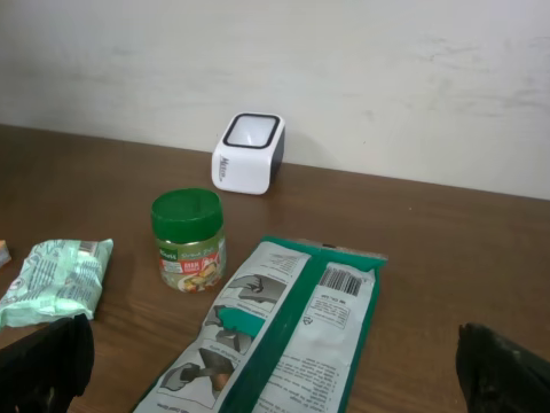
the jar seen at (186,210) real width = 6.2 cm
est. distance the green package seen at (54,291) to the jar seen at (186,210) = 13.1 cm
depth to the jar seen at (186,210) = 33.8 cm
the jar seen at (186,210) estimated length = 9.8 cm
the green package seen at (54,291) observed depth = 31.7 cm
